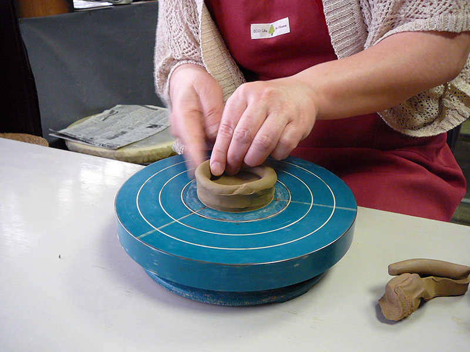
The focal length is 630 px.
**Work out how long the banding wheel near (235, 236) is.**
close to 24.1 cm

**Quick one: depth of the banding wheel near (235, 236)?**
The depth is 65.0 cm.

